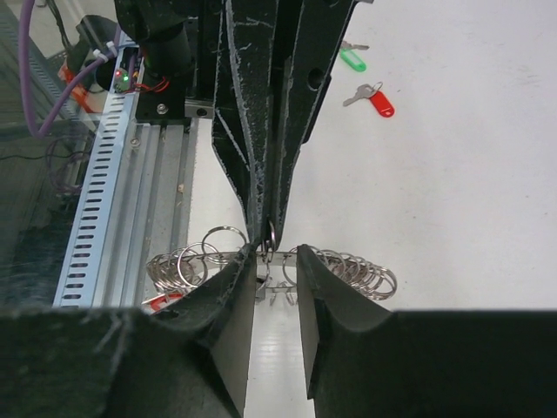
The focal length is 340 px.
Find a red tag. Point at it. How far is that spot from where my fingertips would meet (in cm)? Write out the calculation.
Where the fingertips would meet: pixel (276, 251), depth: about 14.9 cm
Red tag: pixel (379, 100), depth: about 45.6 cm
Ahead = object depth - fingertip depth = 45.6 - 14.9 = 30.7 cm
Right of the fingertips: about 13.7 cm
Down from the fingertips: about -16.7 cm
Distance = sqrt(ahead^2 + right^2 + down^2) = sqrt(30.7^2 + 13.7^2 + (-16.7)^2) = 37.5 cm
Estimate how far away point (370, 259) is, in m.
0.359
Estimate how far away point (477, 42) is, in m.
0.516
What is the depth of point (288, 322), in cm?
32.9
